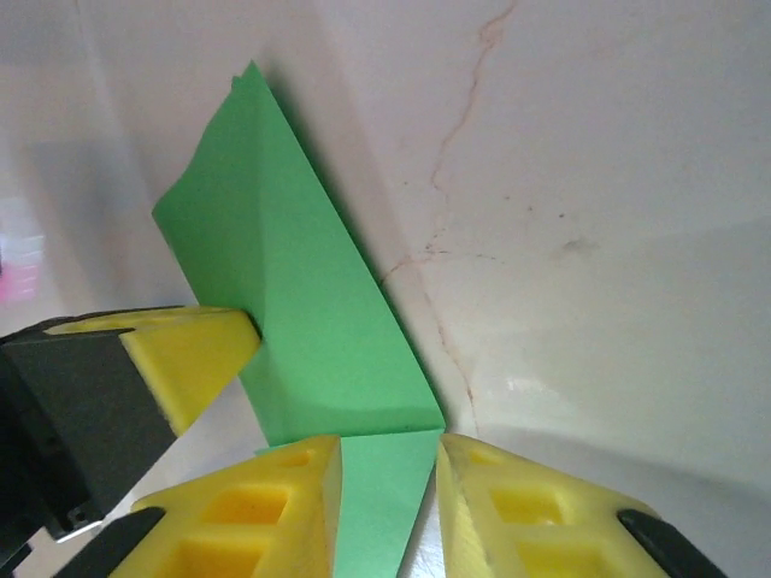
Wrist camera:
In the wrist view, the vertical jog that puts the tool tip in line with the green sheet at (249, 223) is 0.026 meters up.
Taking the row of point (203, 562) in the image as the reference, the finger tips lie above it.
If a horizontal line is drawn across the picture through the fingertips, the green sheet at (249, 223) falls above it.
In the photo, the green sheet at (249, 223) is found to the left of the gripper.
